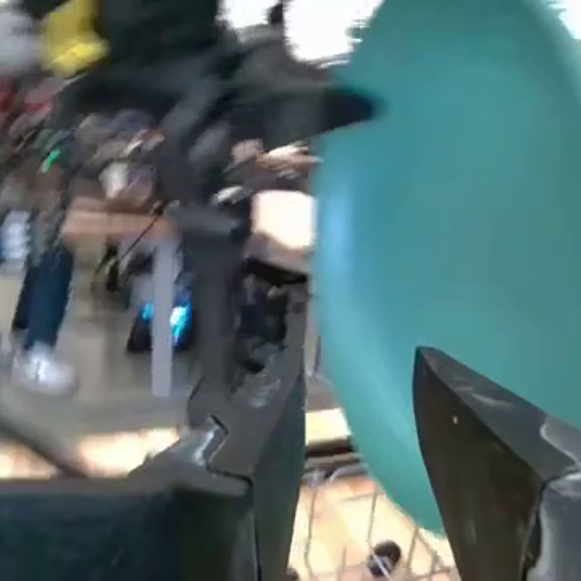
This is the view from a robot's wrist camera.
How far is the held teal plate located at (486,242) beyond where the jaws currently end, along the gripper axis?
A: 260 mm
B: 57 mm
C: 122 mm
C
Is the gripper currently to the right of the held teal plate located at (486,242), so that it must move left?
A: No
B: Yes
A
